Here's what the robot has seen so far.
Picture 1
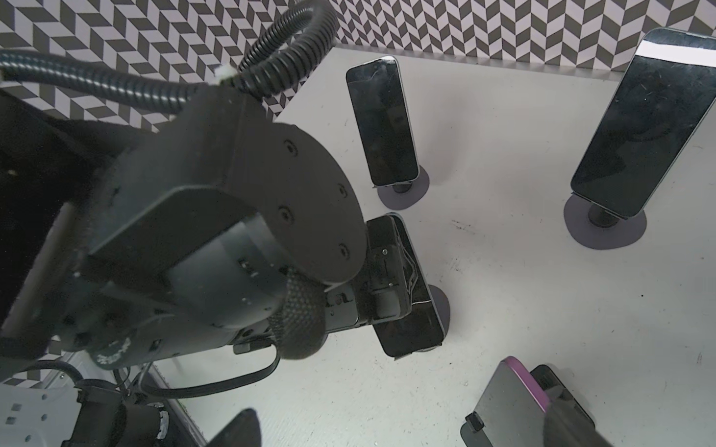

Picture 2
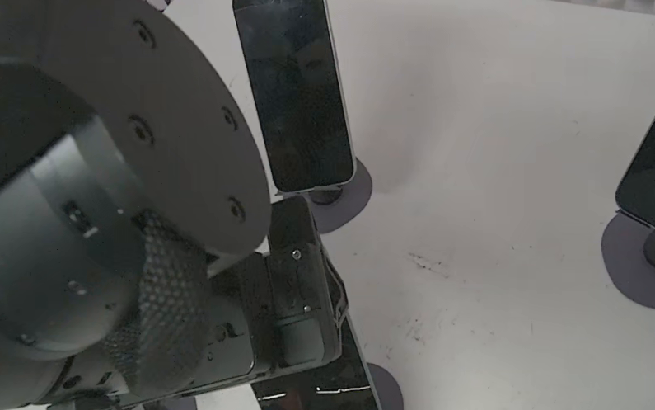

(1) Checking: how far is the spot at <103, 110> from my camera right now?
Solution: about 9.4 cm
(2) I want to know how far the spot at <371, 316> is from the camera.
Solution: about 43.7 cm
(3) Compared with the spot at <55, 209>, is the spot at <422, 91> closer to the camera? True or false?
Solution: false
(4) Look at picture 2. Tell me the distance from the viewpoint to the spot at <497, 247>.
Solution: about 43.8 cm
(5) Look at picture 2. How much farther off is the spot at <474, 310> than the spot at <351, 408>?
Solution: about 10.8 cm
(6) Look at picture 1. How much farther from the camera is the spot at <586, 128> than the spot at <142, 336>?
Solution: about 29.5 cm
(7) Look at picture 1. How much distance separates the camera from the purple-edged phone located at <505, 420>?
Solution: about 23.3 cm
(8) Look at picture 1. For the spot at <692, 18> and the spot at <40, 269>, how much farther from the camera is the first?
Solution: about 25.1 cm
